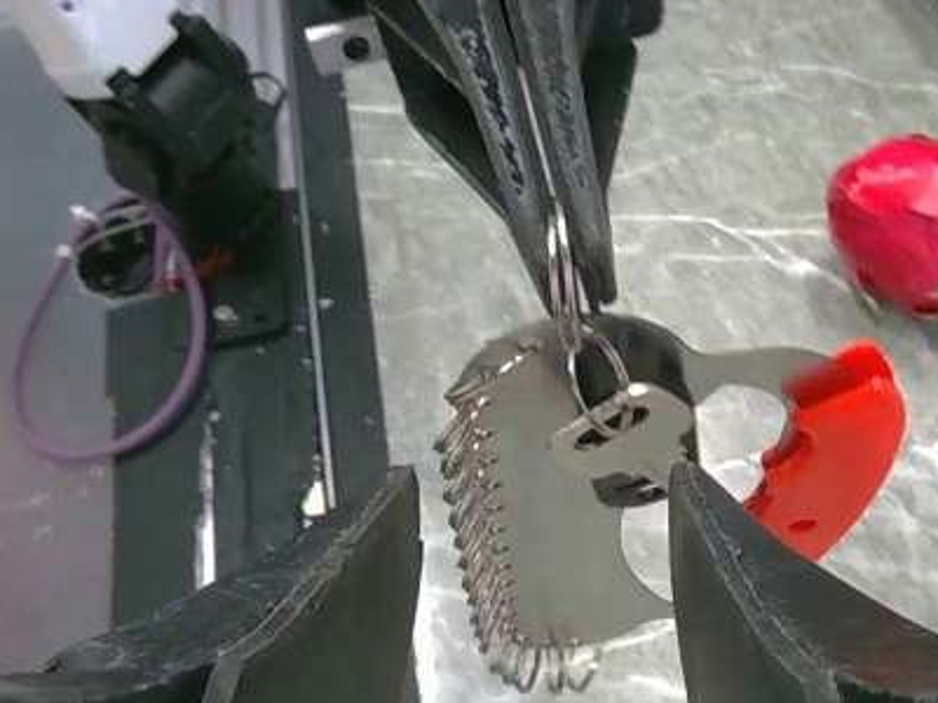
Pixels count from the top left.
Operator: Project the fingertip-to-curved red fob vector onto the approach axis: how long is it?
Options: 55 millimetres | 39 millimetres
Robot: 39 millimetres
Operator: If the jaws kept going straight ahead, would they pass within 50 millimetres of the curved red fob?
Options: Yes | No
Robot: No
